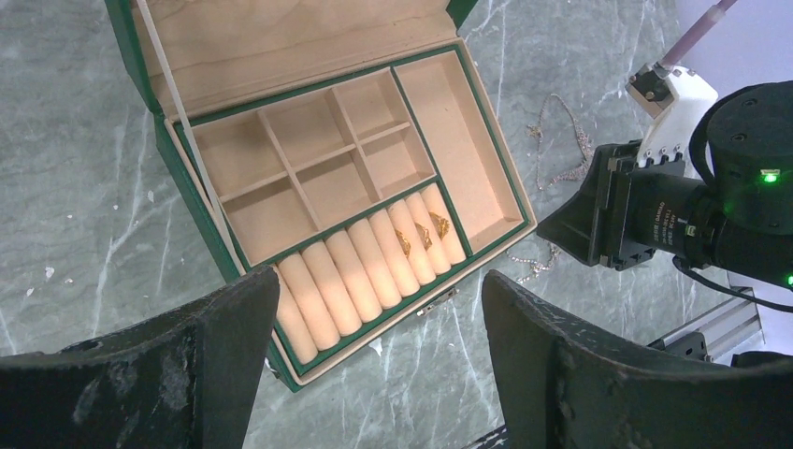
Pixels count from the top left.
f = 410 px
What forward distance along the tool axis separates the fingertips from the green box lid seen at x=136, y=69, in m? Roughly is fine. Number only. 0.09
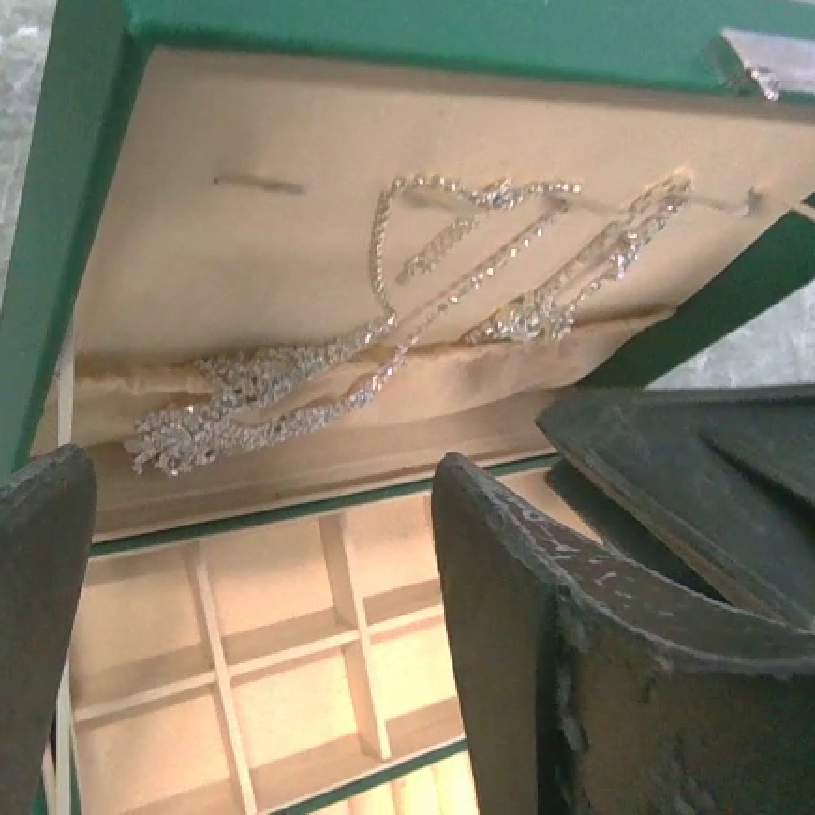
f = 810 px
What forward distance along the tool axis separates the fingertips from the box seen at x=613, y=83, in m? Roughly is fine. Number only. 0.03
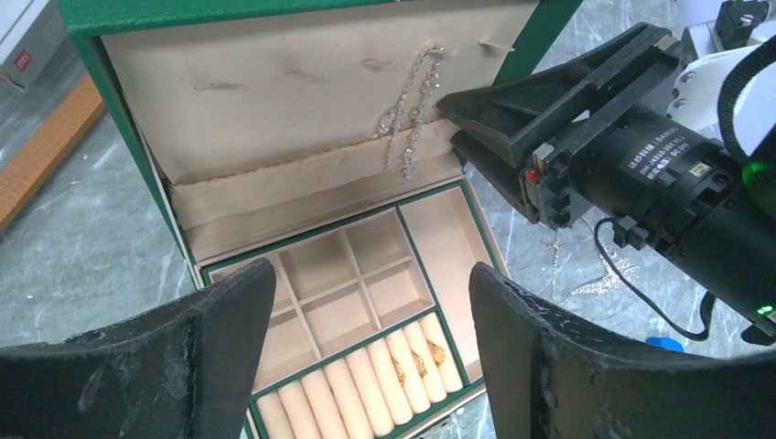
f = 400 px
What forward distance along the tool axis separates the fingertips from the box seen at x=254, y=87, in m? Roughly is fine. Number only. 0.08
